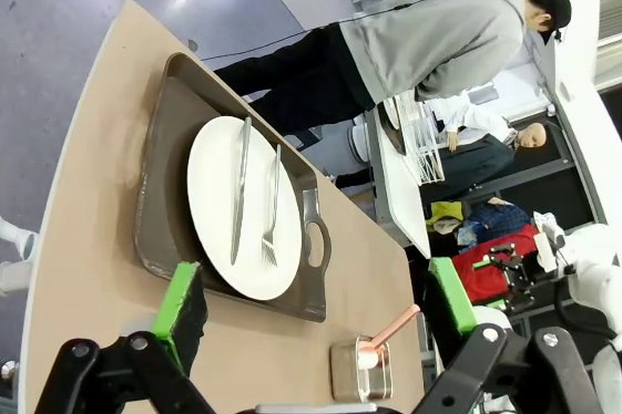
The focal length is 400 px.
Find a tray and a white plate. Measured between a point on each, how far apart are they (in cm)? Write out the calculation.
Tray: at (191, 97), depth ≈ 52.3 cm
White plate: at (215, 153), depth ≈ 51.2 cm
Difference in the image plane ≈ 8.4 cm
Depth difference = 52.3 - 51.2 = 1.1 cm
Total distance = √(difference in the image plane² + depth difference²) = √(8.4² + 1.1²) = 8.5 cm
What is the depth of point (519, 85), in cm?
419.8
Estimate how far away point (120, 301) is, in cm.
33.0
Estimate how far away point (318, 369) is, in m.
0.597
